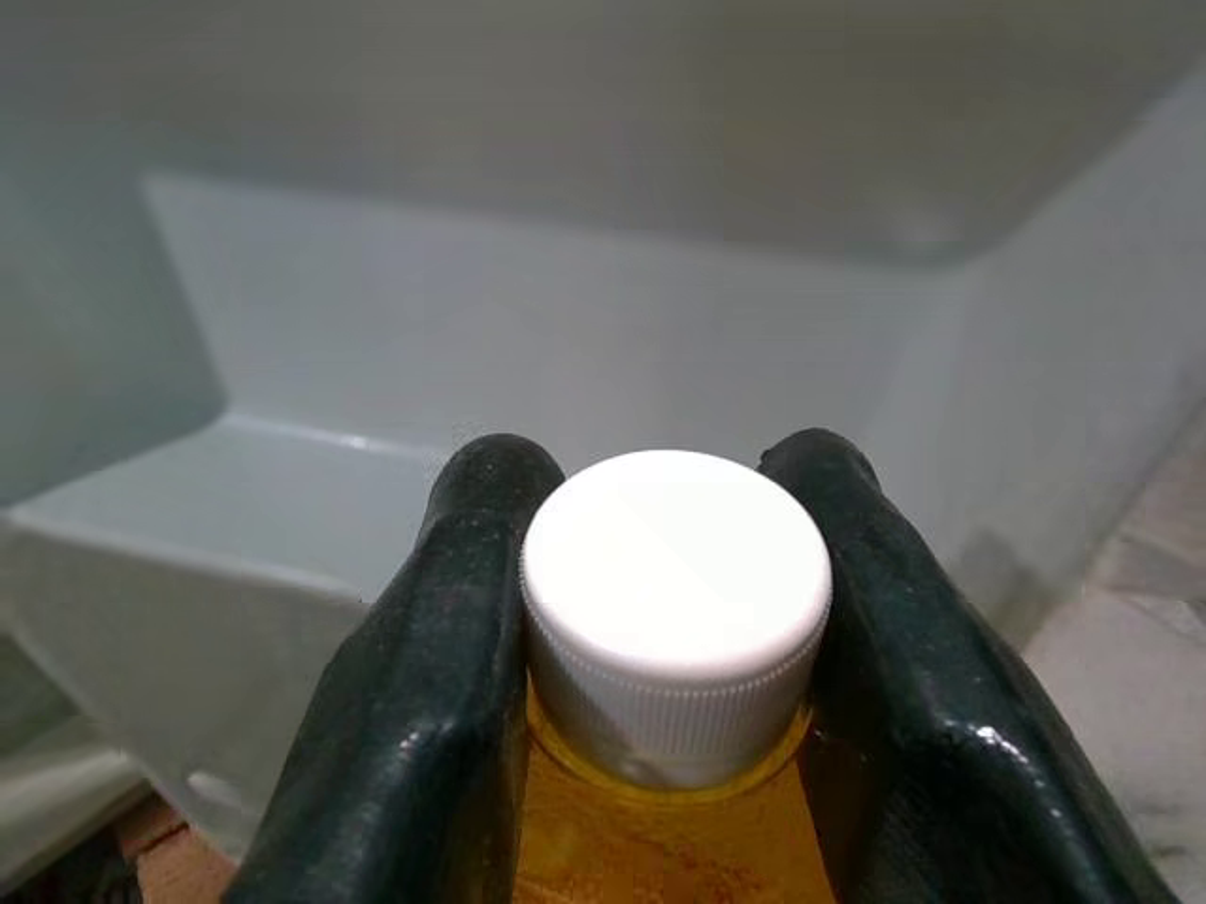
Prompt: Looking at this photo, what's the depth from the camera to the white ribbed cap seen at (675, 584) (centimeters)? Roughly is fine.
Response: 7

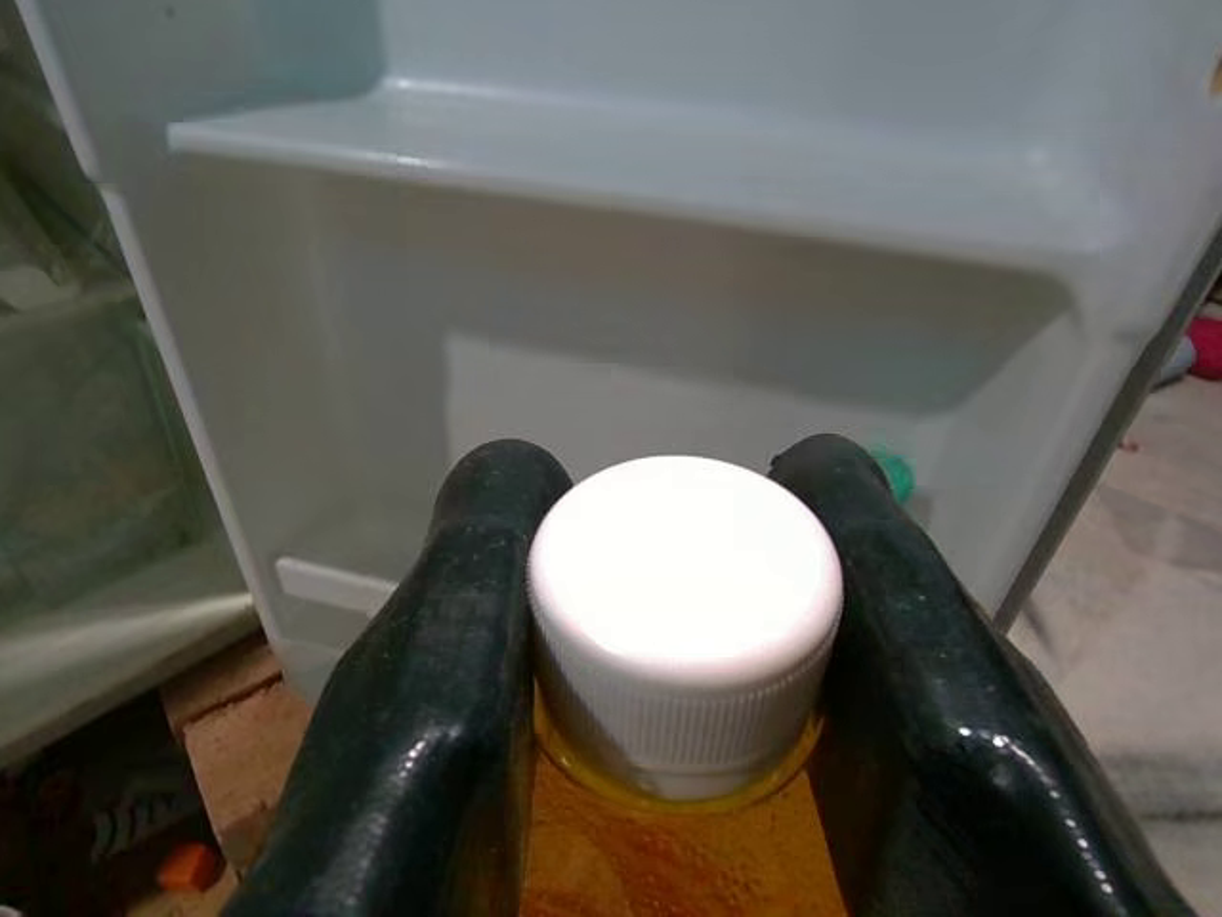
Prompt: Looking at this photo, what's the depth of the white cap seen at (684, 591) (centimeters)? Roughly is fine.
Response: 7

